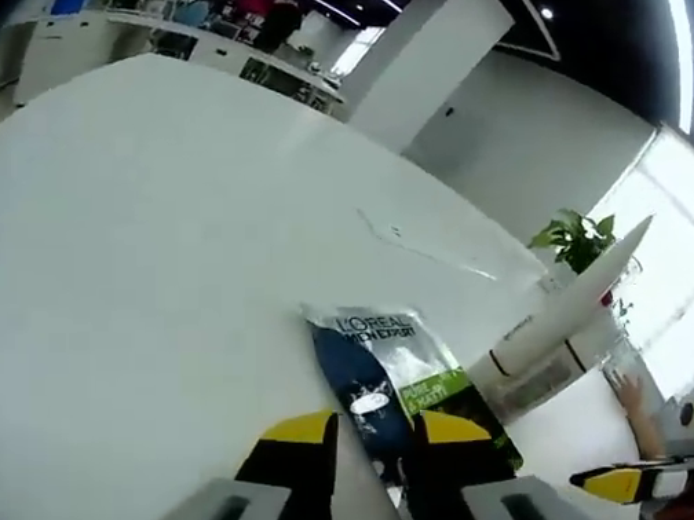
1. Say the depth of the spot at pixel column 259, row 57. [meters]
Estimated at 1.677 meters.
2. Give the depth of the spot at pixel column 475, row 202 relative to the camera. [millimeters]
Approximately 2630 millimeters.
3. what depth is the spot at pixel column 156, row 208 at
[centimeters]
The spot at pixel column 156, row 208 sits about 15.6 centimeters away.
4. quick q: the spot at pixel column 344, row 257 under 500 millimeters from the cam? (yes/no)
Yes
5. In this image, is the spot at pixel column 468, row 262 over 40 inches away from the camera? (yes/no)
No
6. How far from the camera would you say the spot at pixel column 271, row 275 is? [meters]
The spot at pixel column 271, row 275 sits about 0.174 meters away.
